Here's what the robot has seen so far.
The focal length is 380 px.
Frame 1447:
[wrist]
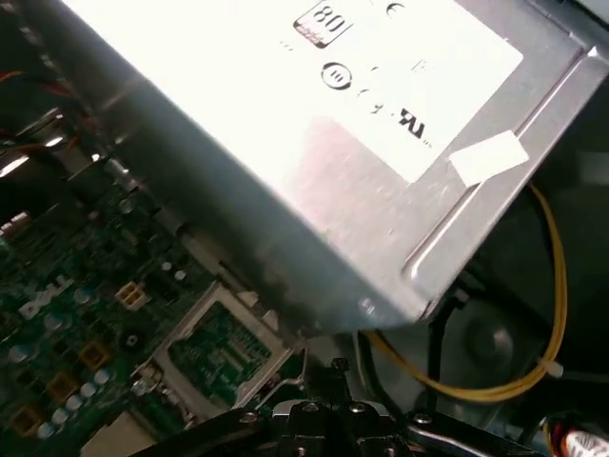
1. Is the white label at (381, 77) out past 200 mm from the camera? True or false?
False
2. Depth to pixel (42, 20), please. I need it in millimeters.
Maybe 96 mm.
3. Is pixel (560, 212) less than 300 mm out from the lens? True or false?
True
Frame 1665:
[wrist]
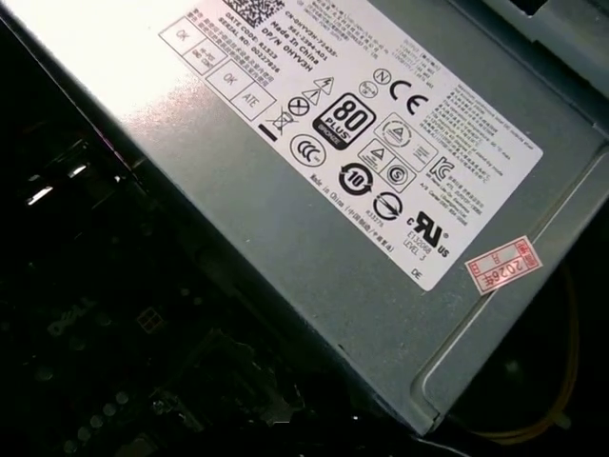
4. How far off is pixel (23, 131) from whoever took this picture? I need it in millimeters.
Roughly 134 mm.
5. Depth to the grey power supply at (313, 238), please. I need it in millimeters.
About 72 mm.
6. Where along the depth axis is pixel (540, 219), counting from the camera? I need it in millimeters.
That's 77 mm.
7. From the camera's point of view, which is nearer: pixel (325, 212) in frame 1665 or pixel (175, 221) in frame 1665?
Pixel (325, 212) in frame 1665 is nearer.
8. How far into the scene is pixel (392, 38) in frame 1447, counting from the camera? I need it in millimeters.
I'd say 78 mm.
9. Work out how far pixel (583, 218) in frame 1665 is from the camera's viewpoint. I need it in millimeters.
Maybe 79 mm.
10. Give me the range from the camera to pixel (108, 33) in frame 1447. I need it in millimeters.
70 mm, roughly.
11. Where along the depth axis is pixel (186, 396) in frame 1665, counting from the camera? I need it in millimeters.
That's 188 mm.
